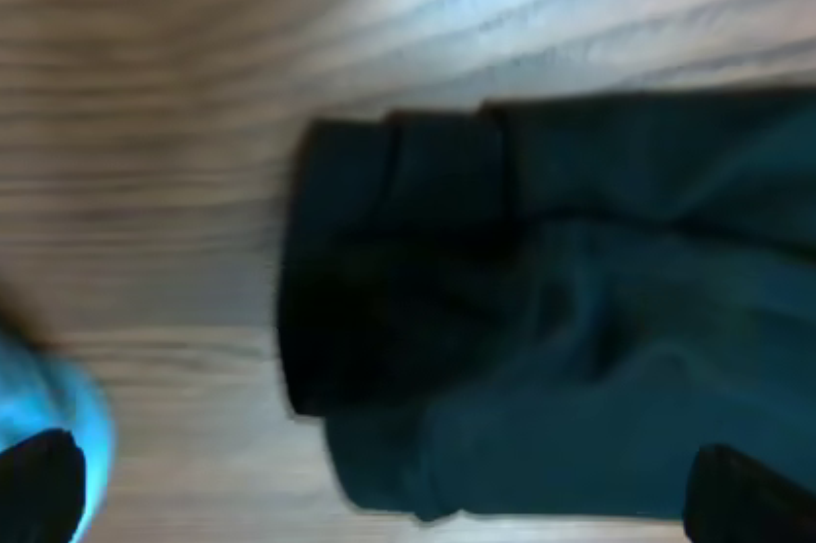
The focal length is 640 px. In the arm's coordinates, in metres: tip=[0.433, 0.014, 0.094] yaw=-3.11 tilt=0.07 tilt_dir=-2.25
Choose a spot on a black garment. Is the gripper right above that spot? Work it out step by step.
Black garment: pixel (614, 281)
Going straight down, the gripper lands at: (371, 228)
Offset right in the picture ≈ 0.072 m
Offset up in the picture ≈ -0.014 m
Picture right, in the arm's axes = (cos(yaw), sin(yaw)) = (cos(-3.11), sin(-3.11)) = (-1.000, -0.032)
Picture up, in the arm's axes = (-sin(yaw), cos(yaw)) = (0.032, -1.000)
Move = offset right × picture right + offset up × picture up = 0.072 × (-1.000, -0.032) + (-0.014) × (0.032, -1.000) = (-0.072, 0.012) m
New position = tip + move = (0.433, 0.014) + (-0.072, 0.012) = (0.361, 0.026) m
Distance to move = √((-0.072)² + 0.012²) = 0.073 m
Lined up (within 0.02 m)? 0.073 ≥ 0.02, so no
